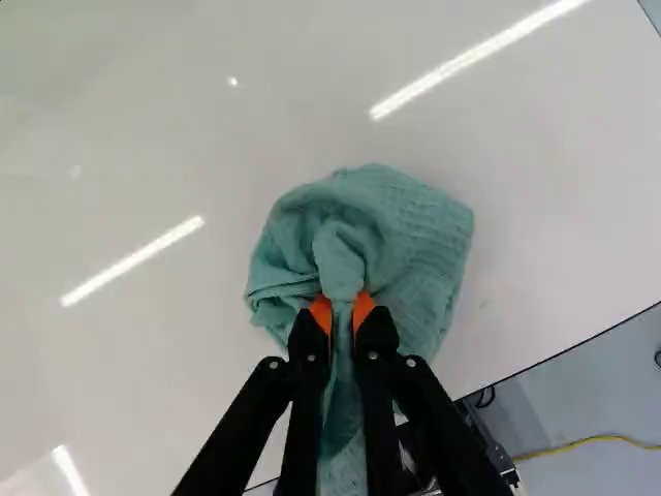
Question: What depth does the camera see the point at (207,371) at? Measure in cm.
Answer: 22.9 cm

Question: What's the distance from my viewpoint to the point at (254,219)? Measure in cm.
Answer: 21.6 cm

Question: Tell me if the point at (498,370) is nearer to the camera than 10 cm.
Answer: no

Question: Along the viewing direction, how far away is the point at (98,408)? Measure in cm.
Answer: 24.7 cm

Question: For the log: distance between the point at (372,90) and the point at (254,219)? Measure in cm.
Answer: 14.5 cm

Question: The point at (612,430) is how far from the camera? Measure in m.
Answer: 0.885 m

